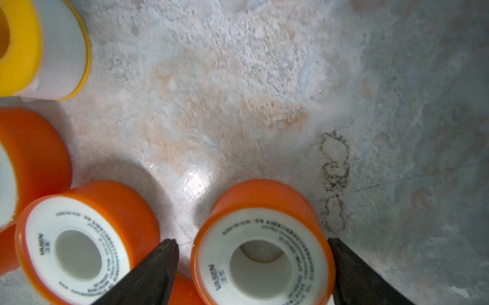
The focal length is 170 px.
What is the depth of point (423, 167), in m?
0.094
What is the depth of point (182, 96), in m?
0.100
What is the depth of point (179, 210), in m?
0.114
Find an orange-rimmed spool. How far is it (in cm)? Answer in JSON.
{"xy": [262, 211], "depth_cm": 7.7}
